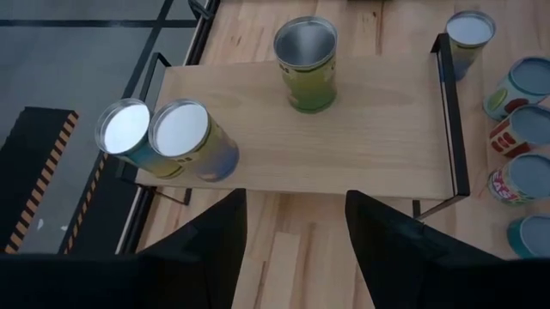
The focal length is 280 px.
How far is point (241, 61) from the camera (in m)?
0.620
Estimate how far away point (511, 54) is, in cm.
50.2
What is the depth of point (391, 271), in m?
0.074
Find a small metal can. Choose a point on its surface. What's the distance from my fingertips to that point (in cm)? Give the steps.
Where the fingertips would meet: at (302, 206), depth ~ 11.0 cm
Small metal can: at (190, 140), depth ~ 27.9 cm
Forward = object depth - fingertip depth = 27.9 - 11.0 = 16.9 cm
Right of the fingertips ~ -9.7 cm
Down from the fingertips ~ -3.6 cm
Distance = sqrt(forward**2 + right**2 + down**2) = sqrt(16.9**2 + (-9.7)**2 + (-3.6)**2) = 19.8 cm
